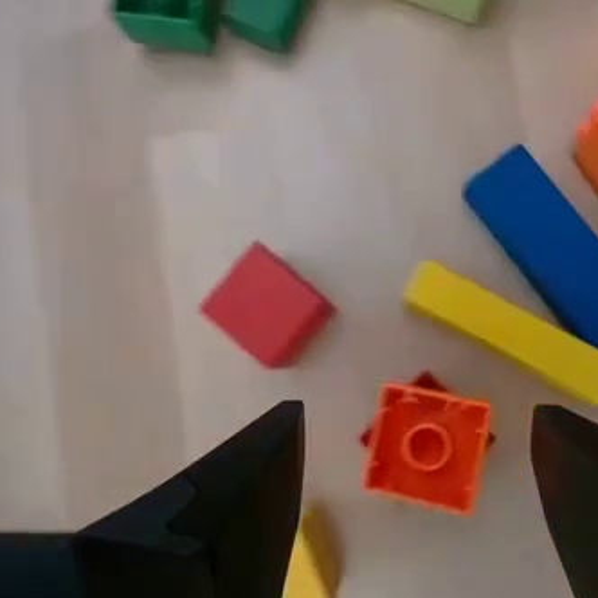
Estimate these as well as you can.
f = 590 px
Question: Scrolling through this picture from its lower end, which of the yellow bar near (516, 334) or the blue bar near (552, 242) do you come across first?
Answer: The yellow bar.

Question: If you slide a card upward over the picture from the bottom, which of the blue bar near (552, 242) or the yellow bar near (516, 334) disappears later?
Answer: The blue bar.

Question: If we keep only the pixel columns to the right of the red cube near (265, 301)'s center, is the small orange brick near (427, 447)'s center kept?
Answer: Yes.

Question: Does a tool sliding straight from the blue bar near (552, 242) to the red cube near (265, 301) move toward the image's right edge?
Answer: No.

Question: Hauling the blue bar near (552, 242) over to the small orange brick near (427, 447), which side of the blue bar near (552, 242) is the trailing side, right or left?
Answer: Right.

